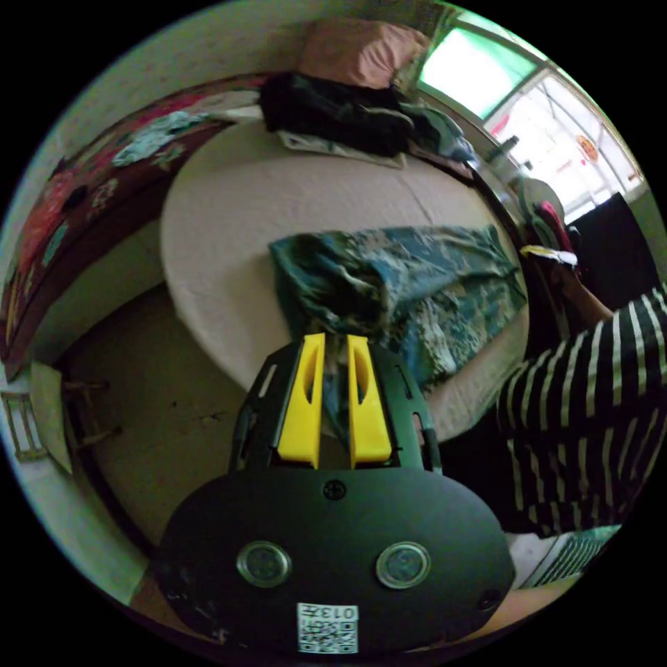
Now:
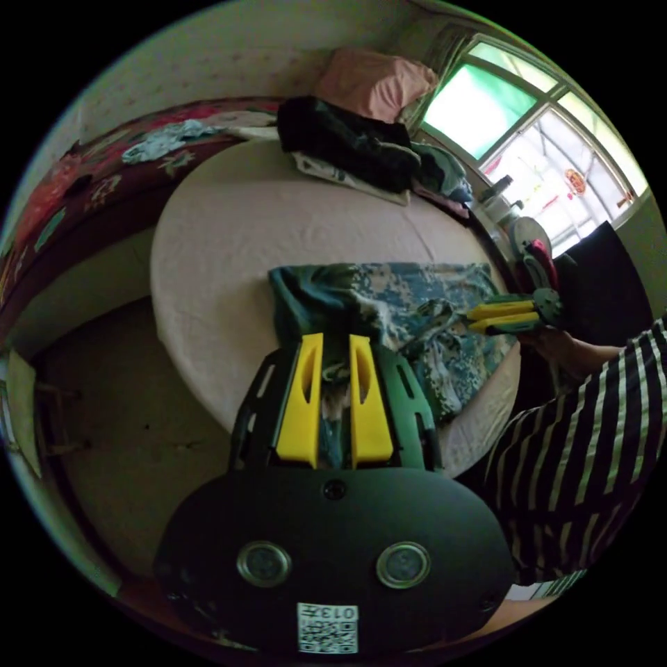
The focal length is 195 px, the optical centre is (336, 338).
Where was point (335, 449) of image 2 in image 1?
[334, 400]
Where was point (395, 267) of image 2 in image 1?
[390, 232]
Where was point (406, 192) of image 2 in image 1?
[401, 155]
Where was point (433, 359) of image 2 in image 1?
[427, 320]
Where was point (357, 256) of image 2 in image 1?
[351, 224]
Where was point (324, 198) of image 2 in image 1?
[316, 170]
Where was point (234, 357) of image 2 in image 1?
[243, 325]
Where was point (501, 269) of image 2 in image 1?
[510, 231]
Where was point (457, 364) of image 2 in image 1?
[454, 325]
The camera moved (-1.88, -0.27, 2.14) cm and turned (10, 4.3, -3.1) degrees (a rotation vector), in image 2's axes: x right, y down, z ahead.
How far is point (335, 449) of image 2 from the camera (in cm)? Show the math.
Match in image 1: (334, 400)
Lens distortion: too large to triangulate
Depth by eye ~ 14.6 cm
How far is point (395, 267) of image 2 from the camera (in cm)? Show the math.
Match in image 1: (390, 232)
Lens distortion: too large to triangulate
Depth by eye ~ 25.5 cm
